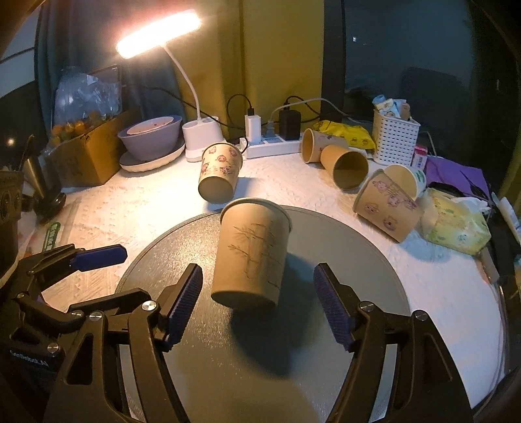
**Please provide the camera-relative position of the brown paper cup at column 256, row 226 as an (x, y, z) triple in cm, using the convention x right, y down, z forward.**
(-0.1, 1.1, 15.9)

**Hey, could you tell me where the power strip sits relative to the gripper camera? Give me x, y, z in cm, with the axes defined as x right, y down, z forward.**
(4.0, -14.6, 42.1)

